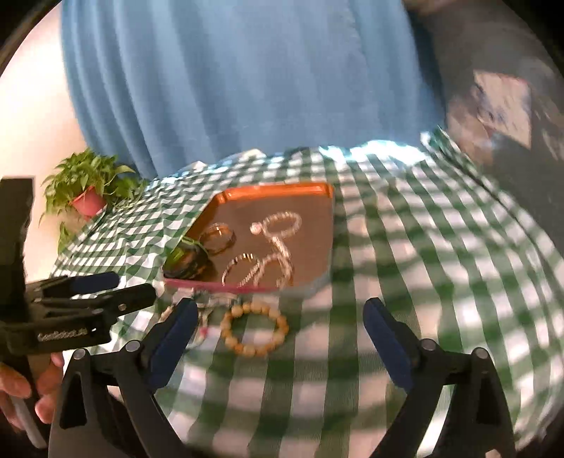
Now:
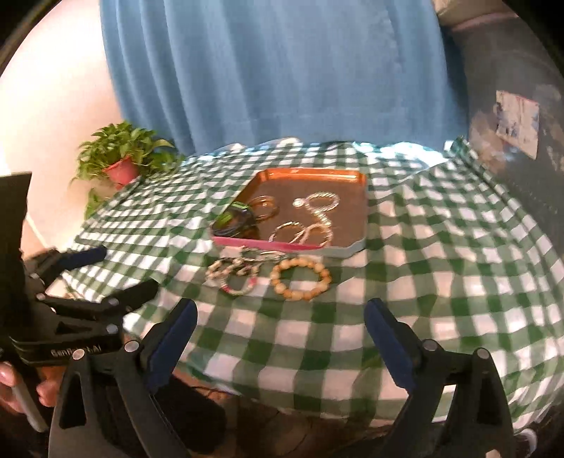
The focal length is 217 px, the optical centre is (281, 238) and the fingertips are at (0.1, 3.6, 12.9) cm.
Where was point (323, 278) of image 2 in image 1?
[280, 327]
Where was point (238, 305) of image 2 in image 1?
[189, 360]
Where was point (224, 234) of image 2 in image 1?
[174, 276]
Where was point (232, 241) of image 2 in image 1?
[183, 284]
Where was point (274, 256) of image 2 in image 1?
[226, 301]
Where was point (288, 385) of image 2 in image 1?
[243, 452]
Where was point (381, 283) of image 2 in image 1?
[350, 326]
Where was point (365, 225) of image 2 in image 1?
[331, 252]
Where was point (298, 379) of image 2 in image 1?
[253, 447]
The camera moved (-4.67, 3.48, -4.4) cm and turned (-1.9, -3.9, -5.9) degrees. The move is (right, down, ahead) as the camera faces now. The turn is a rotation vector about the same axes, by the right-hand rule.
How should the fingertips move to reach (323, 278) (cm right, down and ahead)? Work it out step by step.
In image 1: (280, 327)
Lens distortion: too large to triangulate
Estimated depth ≈ 25.1 cm
Right of the camera ≈ 5.1 cm
Down from the camera ≈ 4.7 cm
Offset = (right, down, depth) − fingertips = (5.1, 4.7, 25.1) − (0.1, 3.6, 12.9) = (5.0, 1.1, 12.2) cm
If I closed now, would that point be between the fingertips? no
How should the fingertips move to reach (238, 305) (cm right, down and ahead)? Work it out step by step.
In image 1: (189, 360)
Lens distortion: too large to triangulate
Estimated depth ≈ 24.7 cm
Right of the camera ≈ -5.1 cm
Down from the camera ≈ 8.0 cm
Offset = (right, down, depth) − fingertips = (-5.1, 8.0, 24.7) − (0.1, 3.6, 12.9) = (-5.2, 4.4, 11.8) cm
If I closed now, would that point be between the fingertips? no
